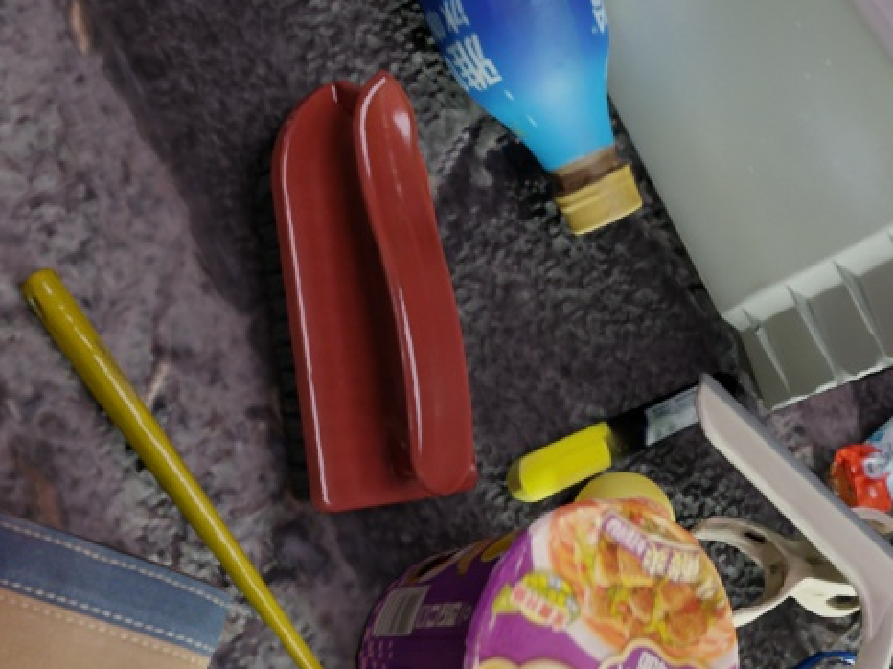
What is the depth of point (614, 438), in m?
0.689
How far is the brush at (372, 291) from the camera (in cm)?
59.9
